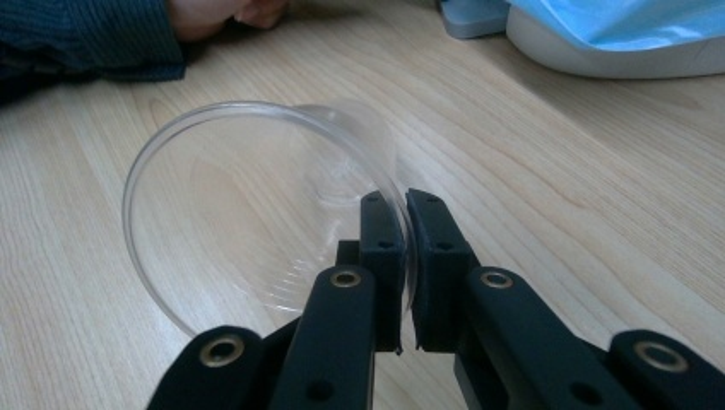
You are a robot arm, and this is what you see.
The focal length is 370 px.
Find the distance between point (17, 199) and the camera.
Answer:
19.6 cm
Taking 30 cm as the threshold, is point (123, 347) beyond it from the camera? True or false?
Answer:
false
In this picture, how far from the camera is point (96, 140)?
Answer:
21.3 cm
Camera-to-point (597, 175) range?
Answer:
17.8 cm
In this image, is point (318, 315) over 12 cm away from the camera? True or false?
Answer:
false
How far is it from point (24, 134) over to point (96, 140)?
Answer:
4.8 cm
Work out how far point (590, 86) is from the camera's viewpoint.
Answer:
20.5 cm
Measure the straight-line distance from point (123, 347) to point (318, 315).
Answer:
13.6 cm
